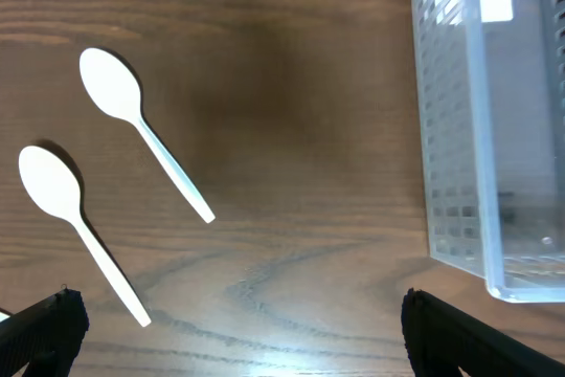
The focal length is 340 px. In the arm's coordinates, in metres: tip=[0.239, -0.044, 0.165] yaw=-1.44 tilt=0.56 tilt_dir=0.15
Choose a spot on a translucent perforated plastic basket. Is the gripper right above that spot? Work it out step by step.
Translucent perforated plastic basket: pixel (493, 43)
Going straight down, the gripper lands at: (241, 254)
Gap right in the picture ≈ 0.204 m
Gap up in the picture ≈ 0.170 m
Picture right, in the arm's axes = (cos(yaw), sin(yaw)) = (cos(-1.44), sin(-1.44)) = (0.130, -0.991)
Picture up, in the arm's axes = (-sin(yaw), cos(yaw)) = (0.991, 0.130)
Move = gap right × picture right + gap up × picture up = 0.204 × (0.130, -0.991) + 0.170 × (0.991, 0.130) = (0.195, -0.180) m
Target = tip + move = (0.239, -0.044) + (0.195, -0.180) = (0.434, -0.224) m
Length of the move = √(0.195² + (-0.180)²) = 0.265 m
Lined up (within 0.02 m)? 0.265 ≥ 0.02, so no
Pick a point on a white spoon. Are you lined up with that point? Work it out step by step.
White spoon: pixel (109, 82)
Going straight down, the gripper lands at: (241, 254)
Gap right in the picture ≈ -0.111 m
Gap up in the picture ≈ 0.140 m
Picture right, in the arm's axes = (cos(yaw), sin(yaw)) = (cos(-1.44), sin(-1.44)) = (0.130, -0.991)
Picture up, in the arm's axes = (-sin(yaw), cos(yaw)) = (0.991, 0.130)
Move = gap right × picture right + gap up × picture up = -0.111 × (0.130, -0.991) + 0.140 × (0.991, 0.130) = (0.124, 0.128) m
Target = tip + move = (0.239, -0.044) + (0.124, 0.128) = (0.363, 0.084) m
Length of the move = √(0.124² + 0.128²) = 0.178 m
Lined up (within 0.02 m)? 0.178 ≥ 0.02, so no
